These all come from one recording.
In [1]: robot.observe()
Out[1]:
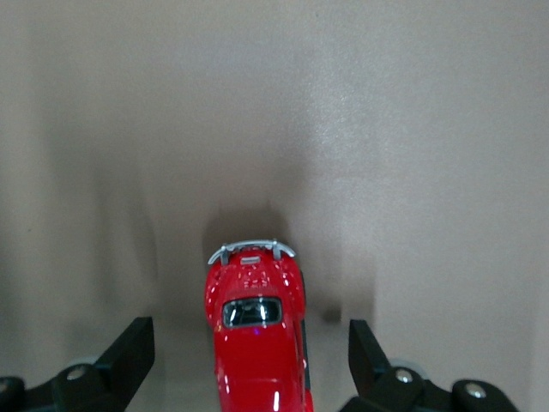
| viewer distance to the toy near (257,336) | 13 cm |
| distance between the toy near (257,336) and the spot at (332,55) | 12 cm |
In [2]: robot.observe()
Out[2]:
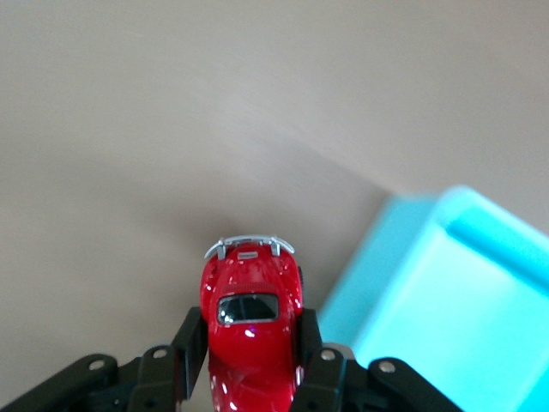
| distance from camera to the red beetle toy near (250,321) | 13 cm |
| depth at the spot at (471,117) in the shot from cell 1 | 15 cm |
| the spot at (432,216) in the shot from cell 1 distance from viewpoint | 16 cm |
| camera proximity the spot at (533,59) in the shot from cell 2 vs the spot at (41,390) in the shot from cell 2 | the spot at (41,390) in the shot from cell 2 |
